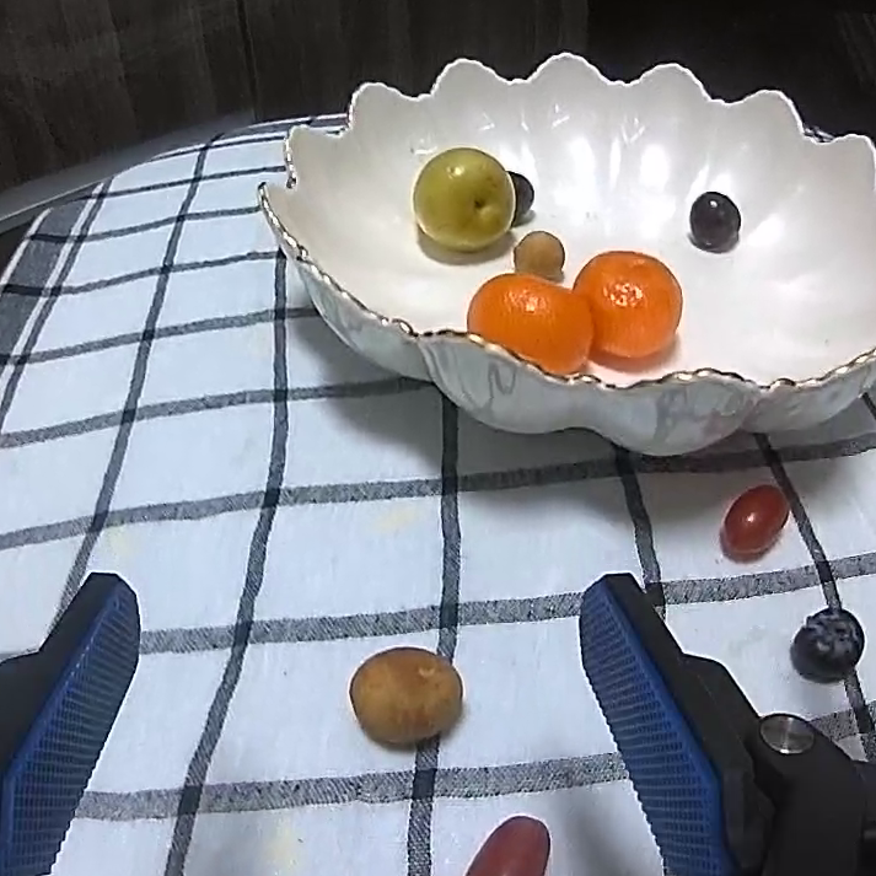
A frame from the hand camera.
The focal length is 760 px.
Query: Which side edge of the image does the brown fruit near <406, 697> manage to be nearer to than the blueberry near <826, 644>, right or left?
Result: Left.
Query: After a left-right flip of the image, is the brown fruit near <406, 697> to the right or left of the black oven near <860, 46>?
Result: Right.
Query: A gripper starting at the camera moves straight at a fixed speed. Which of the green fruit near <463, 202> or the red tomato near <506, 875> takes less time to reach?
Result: The red tomato.
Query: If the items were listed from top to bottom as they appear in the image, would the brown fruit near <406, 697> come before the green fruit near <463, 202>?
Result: No.
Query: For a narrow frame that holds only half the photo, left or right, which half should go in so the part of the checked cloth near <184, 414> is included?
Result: Left.
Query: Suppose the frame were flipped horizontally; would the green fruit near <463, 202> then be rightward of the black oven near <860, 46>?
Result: Yes.
